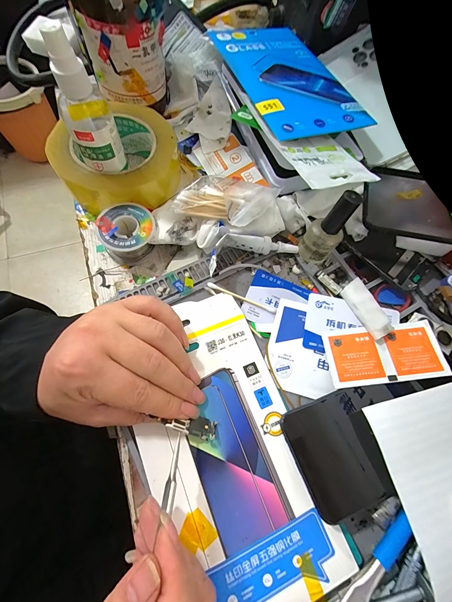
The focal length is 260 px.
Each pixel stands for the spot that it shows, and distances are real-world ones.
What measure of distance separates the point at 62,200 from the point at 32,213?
136 mm

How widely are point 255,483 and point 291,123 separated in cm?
32.0

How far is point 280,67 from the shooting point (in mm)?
300

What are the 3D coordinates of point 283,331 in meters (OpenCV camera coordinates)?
(0.054, 0.029, 0.244)

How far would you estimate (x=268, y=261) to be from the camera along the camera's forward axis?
0.898 feet

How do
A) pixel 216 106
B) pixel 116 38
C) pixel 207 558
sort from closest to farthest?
pixel 207 558, pixel 116 38, pixel 216 106

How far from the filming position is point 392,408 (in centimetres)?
19.3

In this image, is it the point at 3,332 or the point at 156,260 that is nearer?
the point at 3,332

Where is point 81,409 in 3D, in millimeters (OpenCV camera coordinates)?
(-99, 74, 179)

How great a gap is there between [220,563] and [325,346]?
0.585 feet

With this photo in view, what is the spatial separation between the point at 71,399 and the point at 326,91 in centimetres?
38.3

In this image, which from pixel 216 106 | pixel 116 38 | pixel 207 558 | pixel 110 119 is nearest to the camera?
pixel 207 558

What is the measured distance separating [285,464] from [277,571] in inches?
2.54

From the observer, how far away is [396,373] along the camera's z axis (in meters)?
0.223

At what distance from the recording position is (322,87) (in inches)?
11.36

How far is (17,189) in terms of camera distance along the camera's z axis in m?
1.147

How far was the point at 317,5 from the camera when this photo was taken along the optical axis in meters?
0.305

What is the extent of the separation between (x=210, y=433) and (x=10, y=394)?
14.3cm

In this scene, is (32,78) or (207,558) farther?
(32,78)

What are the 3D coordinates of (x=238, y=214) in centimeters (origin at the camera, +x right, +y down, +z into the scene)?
(1.1, -7.8, 23.3)

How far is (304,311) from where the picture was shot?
0.247 m

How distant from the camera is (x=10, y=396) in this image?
17.8 centimetres

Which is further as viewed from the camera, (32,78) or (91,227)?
(32,78)
